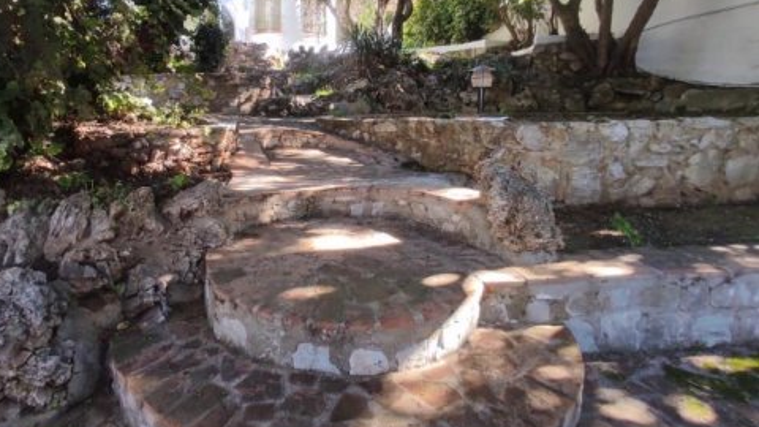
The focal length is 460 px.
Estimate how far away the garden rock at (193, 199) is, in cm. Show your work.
Edges: (162, 212), (224, 191)
True size: about 39.8 cm
Size in the image = sqrt((224 - 162)^2 + (212 - 191)^2) = 65 px
Distance = focal length * true size / size in the image = 460 * 39.8 / 65 = 281.7 cm
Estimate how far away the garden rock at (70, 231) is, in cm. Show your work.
Edges: (80, 192), (55, 260)
True size: about 39.9 cm
Size in the image = sqrt((80 - 55)^2 + (260 - 192)^2) = 72 px
Distance = focal length * true size / size in the image = 460 * 39.9 / 72 = 254.9 cm
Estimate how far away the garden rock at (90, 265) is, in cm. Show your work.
Edges: (57, 269), (123, 269)
True size: about 34.6 cm
Size in the image = 123 - 57 = 66 px
Distance = focal length * true size / size in the image = 460 * 34.6 / 66 = 241.2 cm
